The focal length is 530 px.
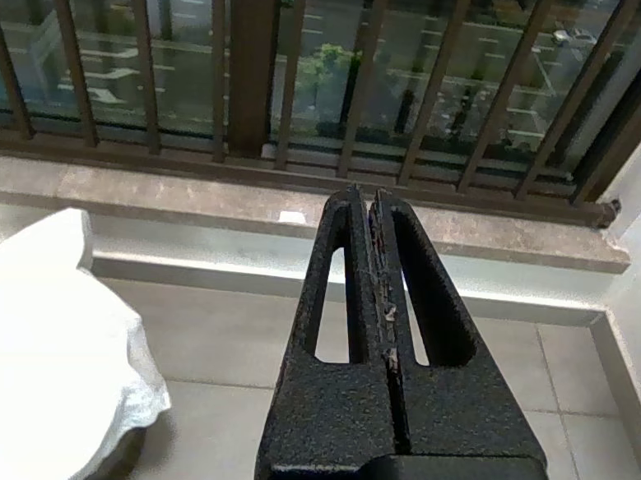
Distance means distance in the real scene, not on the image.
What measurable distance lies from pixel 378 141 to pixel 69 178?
0.639m

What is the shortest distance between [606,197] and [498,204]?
0.253 metres

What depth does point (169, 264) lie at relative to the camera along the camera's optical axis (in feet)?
4.021

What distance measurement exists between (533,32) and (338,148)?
17.13 inches

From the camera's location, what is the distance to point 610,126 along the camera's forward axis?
1.066 metres

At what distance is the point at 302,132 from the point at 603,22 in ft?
1.924

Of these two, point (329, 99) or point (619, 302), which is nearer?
point (329, 99)

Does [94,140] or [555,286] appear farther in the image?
[555,286]

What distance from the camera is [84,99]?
0.998 meters

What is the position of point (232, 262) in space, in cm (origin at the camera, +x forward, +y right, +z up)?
(123.2, -20.2, -5.0)

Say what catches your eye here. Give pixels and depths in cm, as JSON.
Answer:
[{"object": "crumpled white cloth", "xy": [16, 383], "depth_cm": 74.3}, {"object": "grey tiled floor", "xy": [254, 350], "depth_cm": 120.5}]

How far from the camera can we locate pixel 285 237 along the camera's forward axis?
111.3 cm

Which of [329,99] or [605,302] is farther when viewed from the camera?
[605,302]

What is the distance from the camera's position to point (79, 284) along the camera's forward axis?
2.745ft

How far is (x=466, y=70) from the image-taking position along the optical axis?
3.124ft

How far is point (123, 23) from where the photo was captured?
925 millimetres

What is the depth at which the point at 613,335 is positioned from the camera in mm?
1263

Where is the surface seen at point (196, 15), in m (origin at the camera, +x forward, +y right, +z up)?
(0.912, -0.217, 0.394)
